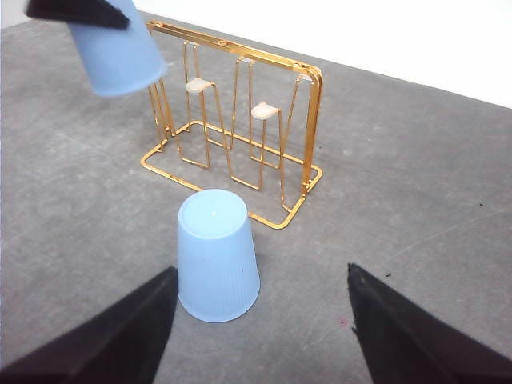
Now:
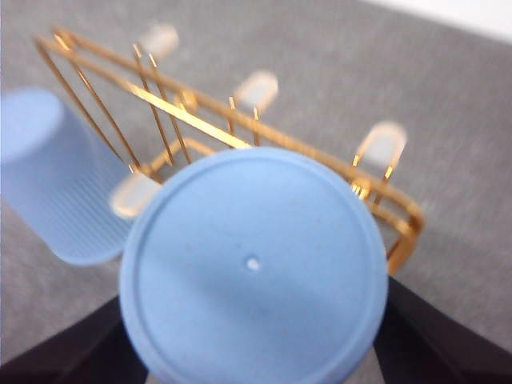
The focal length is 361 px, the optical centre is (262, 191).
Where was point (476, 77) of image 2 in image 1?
[376, 97]
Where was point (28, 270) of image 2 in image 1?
[96, 180]
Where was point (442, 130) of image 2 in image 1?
[355, 120]
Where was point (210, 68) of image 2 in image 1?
[211, 89]
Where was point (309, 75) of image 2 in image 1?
[275, 94]
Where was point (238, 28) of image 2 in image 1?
[229, 71]
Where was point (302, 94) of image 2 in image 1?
[270, 102]
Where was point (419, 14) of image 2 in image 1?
[342, 68]
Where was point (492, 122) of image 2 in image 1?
[384, 117]
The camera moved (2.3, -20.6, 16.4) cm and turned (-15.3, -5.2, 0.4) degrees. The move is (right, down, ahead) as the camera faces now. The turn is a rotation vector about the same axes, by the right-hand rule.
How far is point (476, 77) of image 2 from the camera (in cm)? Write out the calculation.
Match in image 1: (376, 97)
Lens distortion: small
Without the rotation = (376, 97) rotated by (15.3, 5.2, -0.4) degrees = (428, -24)
Disparity in y = -24 - 77 = -101 px
Pixels from centre = -24 - 191 = -215 px
Depth = (focal length * move down - pixels from centre * move ahead) / disparity = (361 * (-20.6) - (-215) * 16.4) / (-101) = (-7436.6 - (-3526)) / (-101) = -3910.6 / (-101) = 38.7 cm
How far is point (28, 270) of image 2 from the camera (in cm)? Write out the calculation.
Match in image 1: (96, 180)
Lens distortion: small
Without the rotation = (96, 180) rotated by (15.3, 5.2, -0.4) degrees = (128, 84)
Disparity in y = 84 - 270 = -186 px
Pixels from centre = 84 - 191 = -107 px
Depth = (focal length * move down - pixels from centre * move ahead) / disparity = (361 * (-20.6) - (-107) * 16.4) / (-186) = (-7436.6 - (-1754.8)) / (-186) = -5681.8 / (-186) = 30.5 cm
